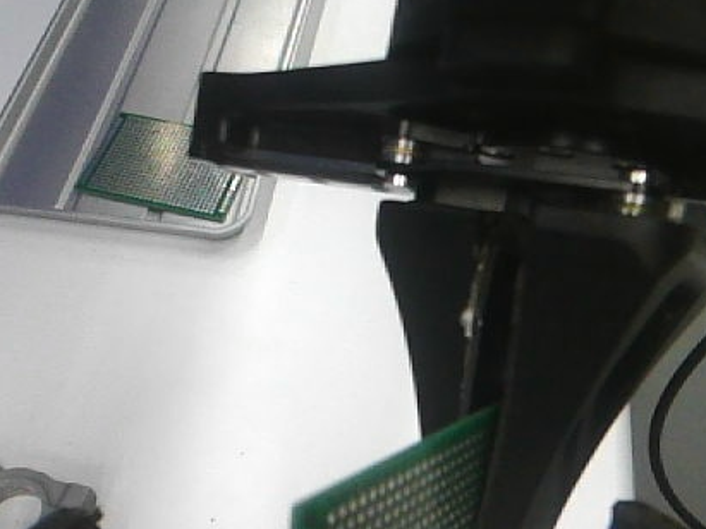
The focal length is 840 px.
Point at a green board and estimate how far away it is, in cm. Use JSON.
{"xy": [143, 165], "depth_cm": 44.0}
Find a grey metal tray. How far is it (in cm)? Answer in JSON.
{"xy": [115, 52], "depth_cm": 48.9}
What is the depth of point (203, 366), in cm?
37.6
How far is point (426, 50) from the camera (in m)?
0.144
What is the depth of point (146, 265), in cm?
40.8
